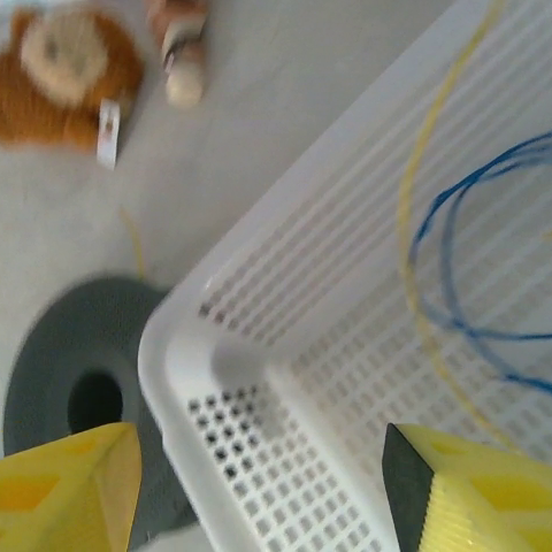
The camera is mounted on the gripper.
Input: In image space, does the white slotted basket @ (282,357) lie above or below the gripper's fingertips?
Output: above
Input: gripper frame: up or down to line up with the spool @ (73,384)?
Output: down
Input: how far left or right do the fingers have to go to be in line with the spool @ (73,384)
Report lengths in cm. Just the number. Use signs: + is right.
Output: -14.0
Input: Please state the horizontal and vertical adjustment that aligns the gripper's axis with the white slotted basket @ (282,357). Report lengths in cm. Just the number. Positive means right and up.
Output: [1.7, -12.8]
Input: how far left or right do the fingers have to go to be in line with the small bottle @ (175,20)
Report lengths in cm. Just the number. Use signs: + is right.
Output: -7.6
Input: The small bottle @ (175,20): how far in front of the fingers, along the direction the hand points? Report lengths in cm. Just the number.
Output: 40.1
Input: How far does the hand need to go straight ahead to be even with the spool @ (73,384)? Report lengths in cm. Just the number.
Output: 20.0
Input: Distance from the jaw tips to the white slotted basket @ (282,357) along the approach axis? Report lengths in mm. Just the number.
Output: 206
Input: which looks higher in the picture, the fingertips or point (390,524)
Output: the fingertips
